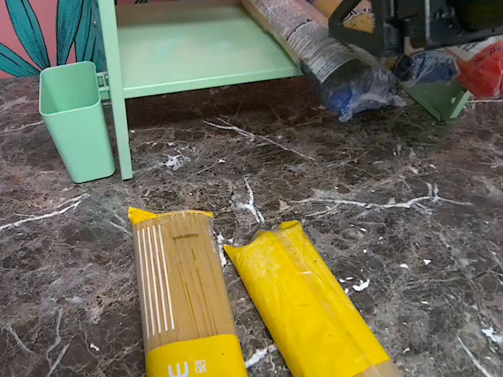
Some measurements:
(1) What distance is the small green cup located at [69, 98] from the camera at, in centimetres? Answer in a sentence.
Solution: The small green cup located at [69, 98] has a depth from the camera of 44.5 centimetres.
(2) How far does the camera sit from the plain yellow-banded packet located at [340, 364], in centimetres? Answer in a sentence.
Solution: Along the camera's viewing axis, the plain yellow-banded packet located at [340, 364] is 29.2 centimetres out.
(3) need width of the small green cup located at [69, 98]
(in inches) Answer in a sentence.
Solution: The small green cup located at [69, 98] is roughly 2.3 inches across.
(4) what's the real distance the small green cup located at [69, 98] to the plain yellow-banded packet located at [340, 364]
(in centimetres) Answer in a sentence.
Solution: Between the small green cup located at [69, 98] and the plain yellow-banded packet located at [340, 364], the distance is 39.4 centimetres.
